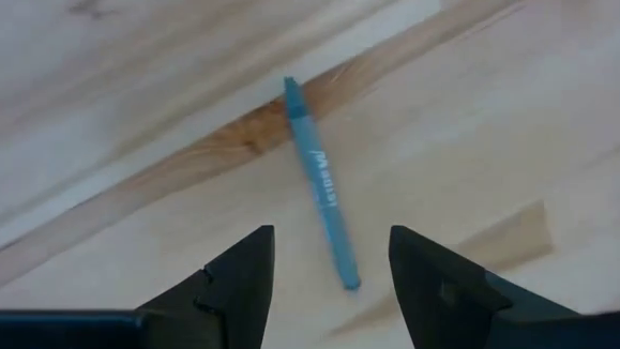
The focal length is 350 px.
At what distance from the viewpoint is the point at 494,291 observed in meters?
0.07

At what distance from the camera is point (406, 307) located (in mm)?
93

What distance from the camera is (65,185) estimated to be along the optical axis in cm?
12.0

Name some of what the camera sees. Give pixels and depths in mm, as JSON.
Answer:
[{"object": "blue-teal crayon", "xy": [319, 191], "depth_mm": 135}]

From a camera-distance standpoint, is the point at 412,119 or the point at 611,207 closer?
the point at 412,119

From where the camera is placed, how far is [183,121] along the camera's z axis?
0.12 meters

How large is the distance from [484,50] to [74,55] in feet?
0.47

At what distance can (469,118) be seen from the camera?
0.456 ft

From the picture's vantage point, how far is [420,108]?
13.4cm

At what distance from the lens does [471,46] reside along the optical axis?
0.13m

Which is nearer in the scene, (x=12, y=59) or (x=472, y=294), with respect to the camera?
(x=472, y=294)

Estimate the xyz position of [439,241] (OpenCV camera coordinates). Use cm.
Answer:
(5.8, 3.0, 15.5)

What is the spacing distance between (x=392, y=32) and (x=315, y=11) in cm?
2.8

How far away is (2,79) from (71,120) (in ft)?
0.07

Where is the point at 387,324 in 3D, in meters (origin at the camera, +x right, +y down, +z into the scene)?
(0.037, 0.073, 0.165)

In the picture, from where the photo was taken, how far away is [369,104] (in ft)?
0.43

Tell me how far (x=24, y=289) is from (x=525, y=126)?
8.23 inches

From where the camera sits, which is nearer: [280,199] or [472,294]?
[472,294]
